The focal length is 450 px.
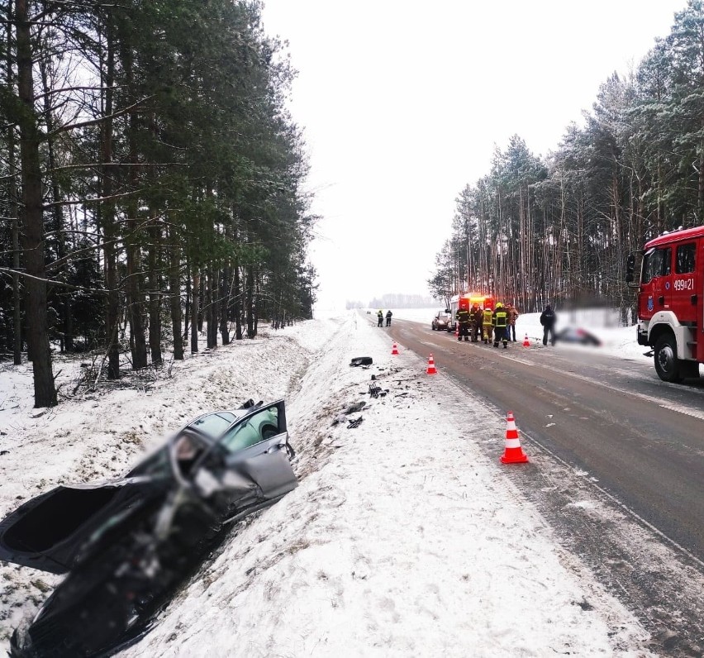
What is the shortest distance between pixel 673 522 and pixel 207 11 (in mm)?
13304

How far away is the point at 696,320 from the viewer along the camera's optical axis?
919 centimetres

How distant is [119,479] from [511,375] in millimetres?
10459

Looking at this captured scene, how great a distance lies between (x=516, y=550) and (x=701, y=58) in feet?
106

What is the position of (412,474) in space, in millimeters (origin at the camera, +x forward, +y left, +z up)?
(5699, -770, -1839)

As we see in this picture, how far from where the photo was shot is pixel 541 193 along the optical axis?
27.7 metres

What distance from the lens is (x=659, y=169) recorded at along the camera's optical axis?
22969mm

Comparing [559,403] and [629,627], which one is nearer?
[629,627]

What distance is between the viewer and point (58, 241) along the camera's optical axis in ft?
59.0

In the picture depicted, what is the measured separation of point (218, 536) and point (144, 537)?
5.63m

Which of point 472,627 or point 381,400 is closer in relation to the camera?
point 472,627

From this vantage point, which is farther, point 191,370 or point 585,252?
point 191,370

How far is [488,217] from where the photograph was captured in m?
64.0

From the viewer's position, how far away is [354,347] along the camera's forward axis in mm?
21969

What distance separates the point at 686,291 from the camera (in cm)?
934

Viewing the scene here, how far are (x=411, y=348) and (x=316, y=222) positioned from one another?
1047 cm

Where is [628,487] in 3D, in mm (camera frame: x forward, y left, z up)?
(5078, -3124, -1788)

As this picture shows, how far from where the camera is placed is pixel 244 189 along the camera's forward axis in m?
13.3

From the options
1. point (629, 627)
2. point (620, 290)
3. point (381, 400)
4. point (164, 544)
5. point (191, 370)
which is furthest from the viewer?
point (191, 370)

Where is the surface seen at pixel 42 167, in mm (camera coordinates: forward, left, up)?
(9180, 6322, 3300)

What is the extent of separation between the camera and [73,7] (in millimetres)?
9406

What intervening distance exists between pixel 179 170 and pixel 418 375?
850cm

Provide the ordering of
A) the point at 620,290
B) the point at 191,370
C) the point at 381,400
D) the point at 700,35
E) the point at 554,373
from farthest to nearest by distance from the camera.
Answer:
the point at 700,35 > the point at 191,370 > the point at 554,373 > the point at 381,400 > the point at 620,290
